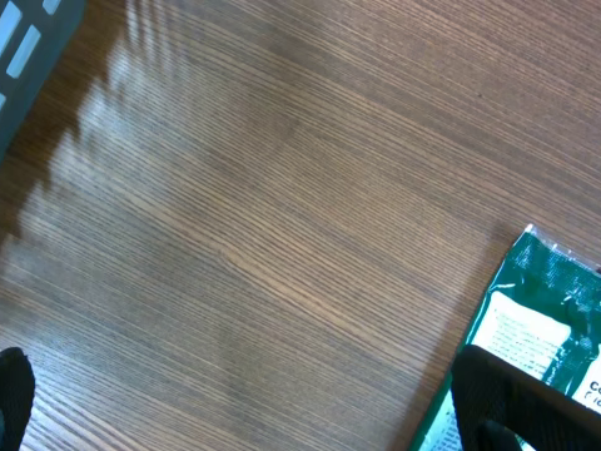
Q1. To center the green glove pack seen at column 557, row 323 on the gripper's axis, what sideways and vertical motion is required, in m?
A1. Move the gripper 0.193 m right and 0.090 m down.

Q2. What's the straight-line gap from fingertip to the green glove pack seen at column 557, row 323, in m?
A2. It's 0.247 m.

